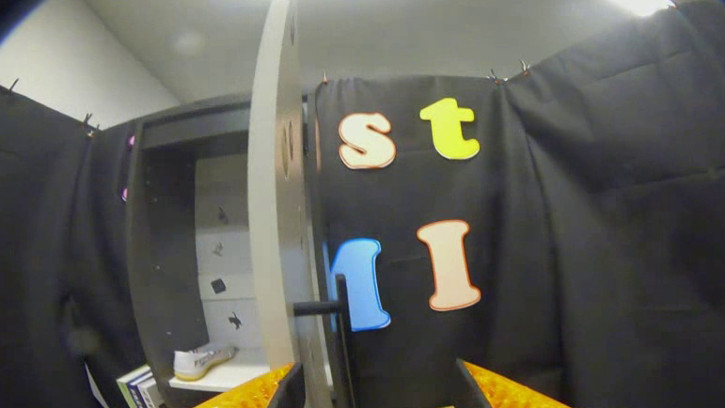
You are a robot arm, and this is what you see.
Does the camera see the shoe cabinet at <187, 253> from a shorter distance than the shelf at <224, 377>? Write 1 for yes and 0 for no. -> 0
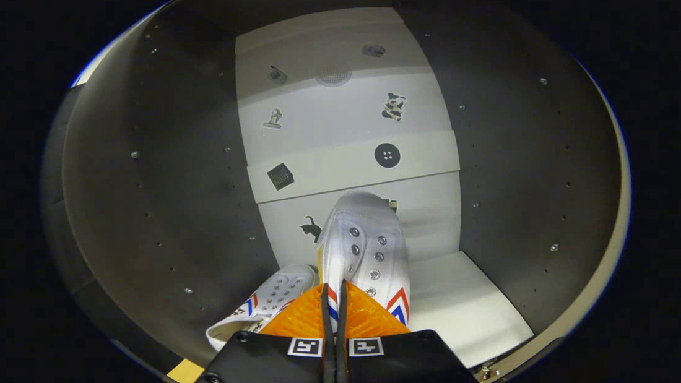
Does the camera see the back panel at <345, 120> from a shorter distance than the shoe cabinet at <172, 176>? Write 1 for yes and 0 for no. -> 0
